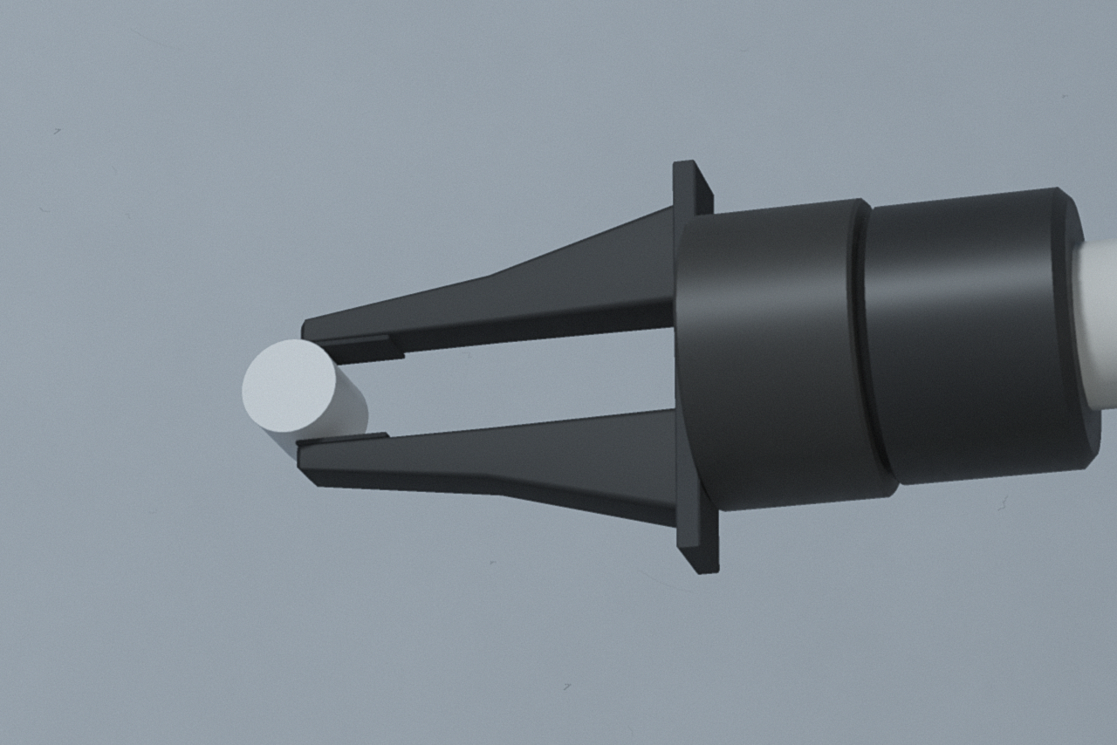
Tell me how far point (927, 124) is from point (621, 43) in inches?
4.39

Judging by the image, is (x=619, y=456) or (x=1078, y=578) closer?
(x=619, y=456)

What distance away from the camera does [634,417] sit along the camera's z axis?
85.4 cm

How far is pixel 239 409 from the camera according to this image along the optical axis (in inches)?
45.91

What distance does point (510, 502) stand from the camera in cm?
115.6

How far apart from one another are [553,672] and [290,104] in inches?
8.95

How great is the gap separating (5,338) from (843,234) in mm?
429

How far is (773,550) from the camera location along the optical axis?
1.15 metres

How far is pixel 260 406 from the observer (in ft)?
2.88

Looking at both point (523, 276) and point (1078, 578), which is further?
point (1078, 578)

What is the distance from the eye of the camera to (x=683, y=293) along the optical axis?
2.726 feet

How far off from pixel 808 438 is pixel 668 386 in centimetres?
34.9

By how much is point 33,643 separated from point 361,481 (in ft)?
0.95

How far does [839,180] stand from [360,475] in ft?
1.24

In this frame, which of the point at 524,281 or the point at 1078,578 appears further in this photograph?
the point at 1078,578

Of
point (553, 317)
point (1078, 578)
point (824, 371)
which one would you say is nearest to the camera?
point (824, 371)

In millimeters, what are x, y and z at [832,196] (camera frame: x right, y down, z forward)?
(95, -61, 1205)

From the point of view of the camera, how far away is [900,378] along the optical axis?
818 mm

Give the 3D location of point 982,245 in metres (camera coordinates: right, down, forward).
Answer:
(0.100, -0.030, 0.819)

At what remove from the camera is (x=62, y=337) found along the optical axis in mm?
1175

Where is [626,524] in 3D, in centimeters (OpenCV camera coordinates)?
(2.3, 5.1, 115.4)

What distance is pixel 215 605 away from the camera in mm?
1138

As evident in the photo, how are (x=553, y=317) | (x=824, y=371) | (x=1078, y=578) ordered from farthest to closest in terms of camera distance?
(x=1078, y=578) > (x=553, y=317) > (x=824, y=371)
